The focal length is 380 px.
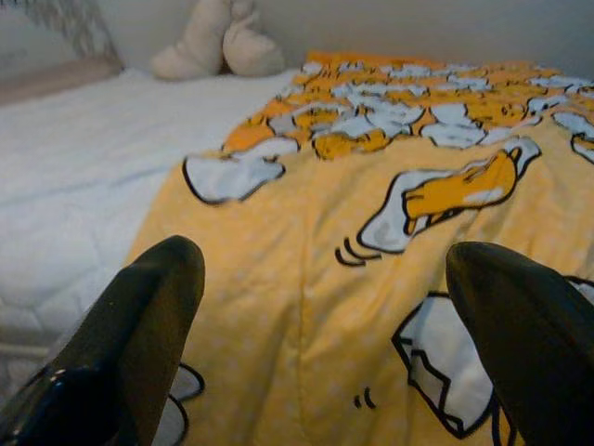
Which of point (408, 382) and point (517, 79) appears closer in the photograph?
point (408, 382)

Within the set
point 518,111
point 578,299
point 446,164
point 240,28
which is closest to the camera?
point 578,299

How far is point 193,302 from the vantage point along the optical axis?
0.312ft

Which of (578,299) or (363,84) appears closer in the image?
(578,299)

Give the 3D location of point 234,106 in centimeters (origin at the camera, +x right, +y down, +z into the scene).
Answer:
(-14.9, -28.2, 92.4)

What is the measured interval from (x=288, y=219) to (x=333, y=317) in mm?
120

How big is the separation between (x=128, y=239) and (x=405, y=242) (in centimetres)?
31.5

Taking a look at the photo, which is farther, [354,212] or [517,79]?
[517,79]

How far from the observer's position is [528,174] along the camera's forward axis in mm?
411

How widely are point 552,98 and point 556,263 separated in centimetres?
63.2

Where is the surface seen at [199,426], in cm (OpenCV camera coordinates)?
(-9.2, 19.7, 36.4)

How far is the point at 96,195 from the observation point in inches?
21.40

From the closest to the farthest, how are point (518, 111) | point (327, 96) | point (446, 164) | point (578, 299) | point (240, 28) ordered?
point (578, 299), point (446, 164), point (518, 111), point (327, 96), point (240, 28)

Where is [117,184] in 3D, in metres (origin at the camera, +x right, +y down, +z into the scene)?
(-0.268, -0.056, 0.570)

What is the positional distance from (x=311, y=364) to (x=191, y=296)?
260mm

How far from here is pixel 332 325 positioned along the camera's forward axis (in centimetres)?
32.8

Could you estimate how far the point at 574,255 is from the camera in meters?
0.330

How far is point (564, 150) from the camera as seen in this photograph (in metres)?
0.462

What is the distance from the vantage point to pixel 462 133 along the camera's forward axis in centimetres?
61.8

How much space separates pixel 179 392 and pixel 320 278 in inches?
6.79

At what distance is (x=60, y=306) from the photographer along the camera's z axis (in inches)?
15.72

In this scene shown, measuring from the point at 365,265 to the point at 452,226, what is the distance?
0.091 metres

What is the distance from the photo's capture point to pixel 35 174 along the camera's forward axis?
624 mm
